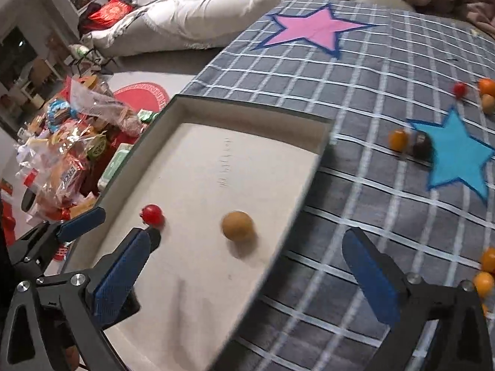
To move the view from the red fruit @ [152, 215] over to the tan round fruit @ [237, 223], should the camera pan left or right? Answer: Right
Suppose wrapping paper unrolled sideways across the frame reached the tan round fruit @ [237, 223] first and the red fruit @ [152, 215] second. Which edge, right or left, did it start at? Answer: Right
